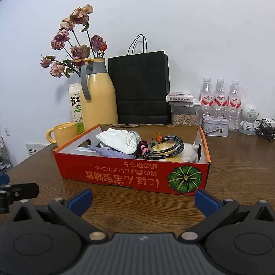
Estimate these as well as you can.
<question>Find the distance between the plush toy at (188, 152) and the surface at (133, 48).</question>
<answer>My estimate is 0.579 meters.</answer>
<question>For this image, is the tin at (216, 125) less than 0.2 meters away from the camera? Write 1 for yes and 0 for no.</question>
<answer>0</answer>
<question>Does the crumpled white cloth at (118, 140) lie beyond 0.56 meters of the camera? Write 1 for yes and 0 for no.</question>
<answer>0</answer>
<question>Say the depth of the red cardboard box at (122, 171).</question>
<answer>Estimated at 0.282 meters.</answer>
